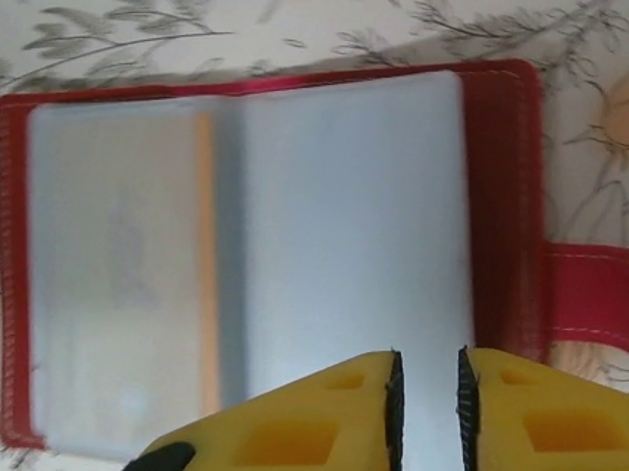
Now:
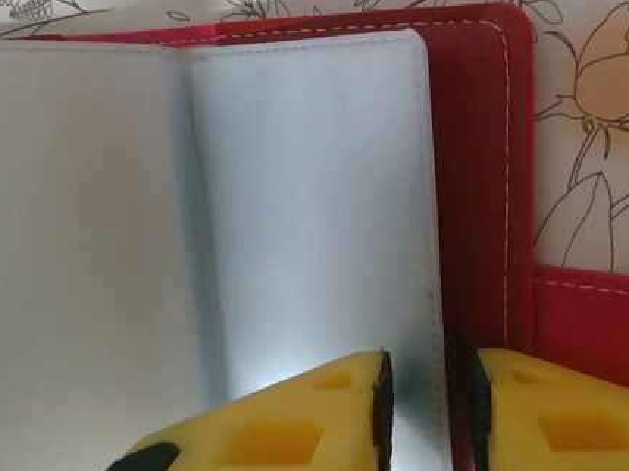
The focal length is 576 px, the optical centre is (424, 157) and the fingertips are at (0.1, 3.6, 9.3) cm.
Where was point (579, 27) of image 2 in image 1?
[609, 80]
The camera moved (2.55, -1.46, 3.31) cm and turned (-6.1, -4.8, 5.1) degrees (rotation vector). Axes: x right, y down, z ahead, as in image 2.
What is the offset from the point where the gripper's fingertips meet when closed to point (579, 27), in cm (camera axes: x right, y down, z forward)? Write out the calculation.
Same point in image 1: (609, 80)
Lens distortion: small
Corrected for the turn = (609, 80) rotated by (6.1, 4.8, -5.1) degrees = (658, -6)
Parallax in x = 658 - 579 = 79 px
Pixels from centre = 658 - 424 = 234 px
Depth = (focal length · move right - pixels from centre · move ahead) / parallax = (576 · 2.55 - 234 · 3.31) / 79 = (1468.8 - 774.54) / 79 = 694.26 / 79 = 8.8 cm
Right of the camera = (x - centre x) · depth / focal length = (579 - 424) · 8.8 / 576 = 2.4 cm
Down from the camera = (y - centre y) · depth / focal length = (27 - 157) · 8.8 / 576 = -2.0 cm
Offset = (right, down, depth) - fingertips = (2.4, -2.0, 8.8) - (0.1, 3.6, 9.3) = (2.3, -5.6, -0.5) cm
Between the fingers? no
